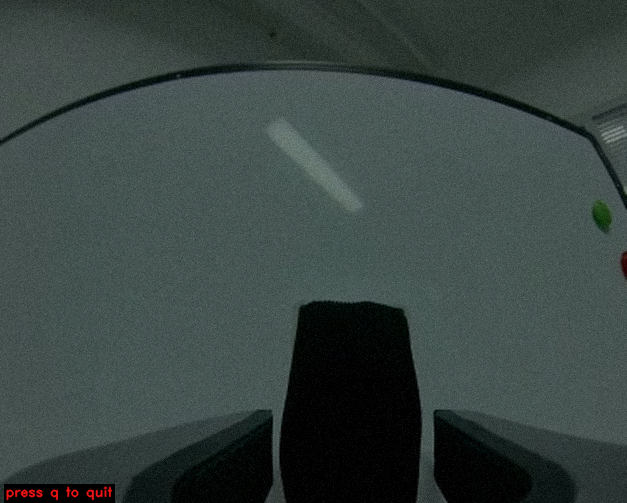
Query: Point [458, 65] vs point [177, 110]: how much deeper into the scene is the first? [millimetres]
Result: Approximately 1145 millimetres.
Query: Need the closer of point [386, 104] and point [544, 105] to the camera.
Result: Looks like point [386, 104].
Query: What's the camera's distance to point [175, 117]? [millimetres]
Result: The camera is 217 millimetres from point [175, 117].
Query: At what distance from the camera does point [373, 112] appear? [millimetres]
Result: About 211 millimetres.
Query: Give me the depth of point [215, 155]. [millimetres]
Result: Maybe 188 millimetres.
